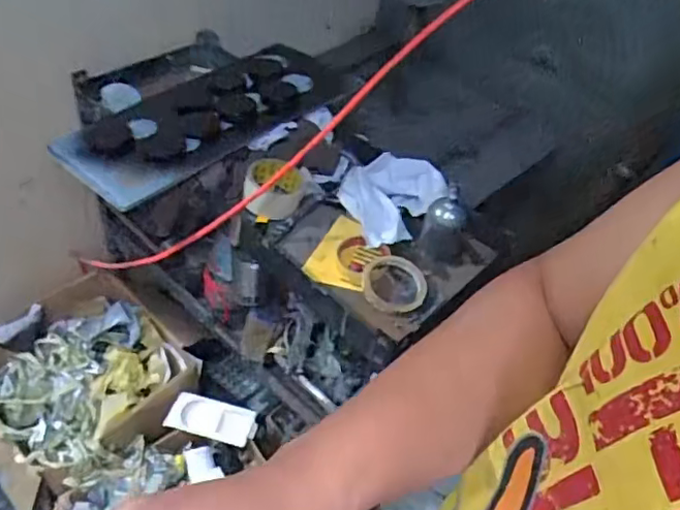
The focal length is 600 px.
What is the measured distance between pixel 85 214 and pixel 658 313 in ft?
3.869

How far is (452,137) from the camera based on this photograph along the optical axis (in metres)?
1.139

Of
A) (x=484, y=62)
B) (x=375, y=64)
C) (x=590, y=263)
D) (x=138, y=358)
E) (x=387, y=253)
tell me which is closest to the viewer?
(x=590, y=263)

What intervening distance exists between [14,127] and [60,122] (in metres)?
0.091

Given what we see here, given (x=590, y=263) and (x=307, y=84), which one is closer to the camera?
(x=590, y=263)

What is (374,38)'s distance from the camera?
156.6 centimetres

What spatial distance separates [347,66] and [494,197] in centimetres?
87.2

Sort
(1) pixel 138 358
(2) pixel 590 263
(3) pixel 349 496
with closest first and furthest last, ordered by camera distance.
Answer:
(3) pixel 349 496 → (2) pixel 590 263 → (1) pixel 138 358

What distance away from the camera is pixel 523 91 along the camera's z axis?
97.6 cm

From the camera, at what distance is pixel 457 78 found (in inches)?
40.55

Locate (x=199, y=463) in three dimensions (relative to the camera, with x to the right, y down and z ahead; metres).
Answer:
(-0.261, 0.388, 1.125)

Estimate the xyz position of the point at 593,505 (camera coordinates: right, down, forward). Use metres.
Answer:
(0.110, 0.109, 0.262)

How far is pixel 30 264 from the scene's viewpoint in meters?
1.276

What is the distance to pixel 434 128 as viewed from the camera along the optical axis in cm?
110.9

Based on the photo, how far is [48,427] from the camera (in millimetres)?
1132

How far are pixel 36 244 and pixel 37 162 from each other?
216mm

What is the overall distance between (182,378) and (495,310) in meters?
0.966

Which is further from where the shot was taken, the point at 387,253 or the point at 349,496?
the point at 387,253

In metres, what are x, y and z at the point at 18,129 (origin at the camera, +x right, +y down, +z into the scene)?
(-0.556, -0.217, 1.042)

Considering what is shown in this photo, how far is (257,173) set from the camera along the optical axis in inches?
37.21

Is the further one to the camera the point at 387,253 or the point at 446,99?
the point at 446,99

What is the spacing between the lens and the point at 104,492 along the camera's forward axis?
3.635 feet

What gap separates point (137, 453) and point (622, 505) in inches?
41.86
